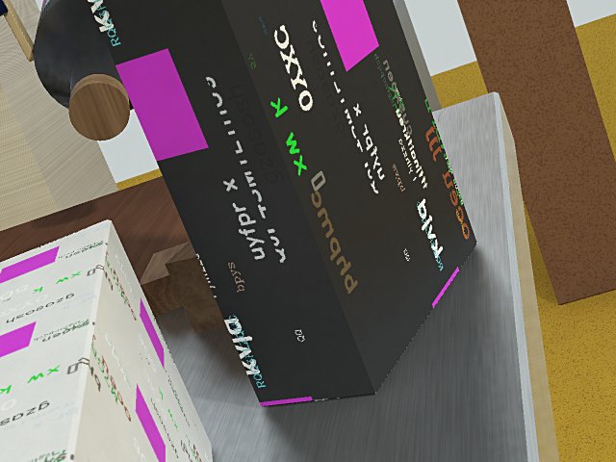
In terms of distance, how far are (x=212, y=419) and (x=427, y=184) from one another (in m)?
0.098

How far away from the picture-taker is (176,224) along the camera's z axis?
55.7 cm

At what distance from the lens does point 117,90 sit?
1.877 feet

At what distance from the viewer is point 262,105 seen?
0.283 m

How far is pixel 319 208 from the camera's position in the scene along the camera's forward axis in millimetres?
297

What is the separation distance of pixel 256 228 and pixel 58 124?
2.047 metres

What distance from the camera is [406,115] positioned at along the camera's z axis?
35.3cm

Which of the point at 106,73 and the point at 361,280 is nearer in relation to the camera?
the point at 361,280

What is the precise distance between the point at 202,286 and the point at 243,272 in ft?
0.294

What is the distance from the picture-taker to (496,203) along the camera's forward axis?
415 mm

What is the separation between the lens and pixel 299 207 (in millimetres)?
291

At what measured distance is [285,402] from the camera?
12.61 inches

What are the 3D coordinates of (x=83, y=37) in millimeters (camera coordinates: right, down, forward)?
(-124, -107, 635)

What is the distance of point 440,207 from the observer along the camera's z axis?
0.362m

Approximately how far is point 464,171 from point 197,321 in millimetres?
132

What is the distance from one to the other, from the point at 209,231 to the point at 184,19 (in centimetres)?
5.7

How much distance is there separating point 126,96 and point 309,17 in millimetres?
284

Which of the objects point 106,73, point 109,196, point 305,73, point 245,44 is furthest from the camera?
point 109,196

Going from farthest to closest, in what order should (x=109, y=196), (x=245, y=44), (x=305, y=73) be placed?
(x=109, y=196)
(x=305, y=73)
(x=245, y=44)

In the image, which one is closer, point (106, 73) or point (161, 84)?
point (161, 84)

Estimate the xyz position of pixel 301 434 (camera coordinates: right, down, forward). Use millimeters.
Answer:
(-2, 53, 301)

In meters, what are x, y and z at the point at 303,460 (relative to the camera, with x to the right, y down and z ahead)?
(-0.001, 0.057, 0.287)
